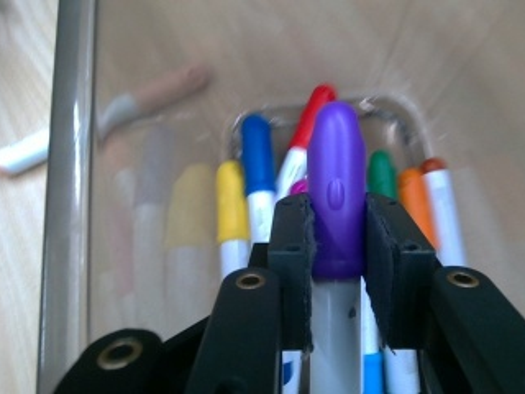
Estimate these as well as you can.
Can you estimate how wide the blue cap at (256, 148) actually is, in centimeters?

1.6 cm or so.

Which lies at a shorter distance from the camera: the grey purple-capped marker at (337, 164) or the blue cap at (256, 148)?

It looks like the grey purple-capped marker is nearer.

